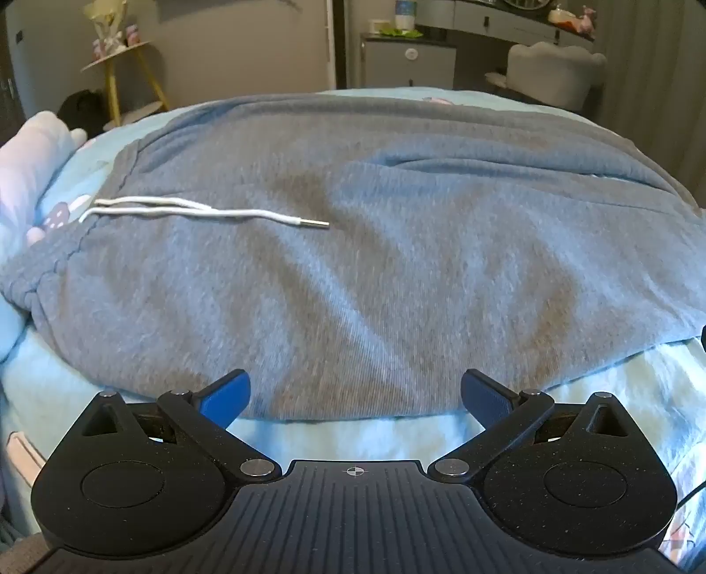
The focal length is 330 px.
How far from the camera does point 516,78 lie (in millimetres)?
1061

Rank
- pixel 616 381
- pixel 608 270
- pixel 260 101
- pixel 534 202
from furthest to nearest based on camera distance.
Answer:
pixel 260 101 → pixel 534 202 → pixel 608 270 → pixel 616 381

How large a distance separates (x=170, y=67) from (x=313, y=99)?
167.3cm

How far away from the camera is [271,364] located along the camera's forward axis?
7.79 inches

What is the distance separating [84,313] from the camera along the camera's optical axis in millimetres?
222

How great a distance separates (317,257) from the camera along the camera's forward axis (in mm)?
262

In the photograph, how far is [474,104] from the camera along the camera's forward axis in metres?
0.525

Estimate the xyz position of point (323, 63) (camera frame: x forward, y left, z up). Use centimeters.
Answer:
(145.5, 17.4, 122.8)

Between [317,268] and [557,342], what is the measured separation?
0.186 m

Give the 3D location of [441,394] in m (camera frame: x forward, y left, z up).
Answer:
(0.182, -0.050, -0.058)

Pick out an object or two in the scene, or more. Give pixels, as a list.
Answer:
- white drawstring (212,214)

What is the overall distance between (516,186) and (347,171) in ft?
0.594

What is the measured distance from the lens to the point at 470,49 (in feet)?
3.703

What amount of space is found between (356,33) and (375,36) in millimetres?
226

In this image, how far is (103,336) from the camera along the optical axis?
0.688 feet

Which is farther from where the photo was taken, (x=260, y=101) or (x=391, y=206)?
(x=260, y=101)

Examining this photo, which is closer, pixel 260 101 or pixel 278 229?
pixel 278 229

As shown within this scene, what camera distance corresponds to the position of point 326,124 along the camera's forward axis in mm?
386
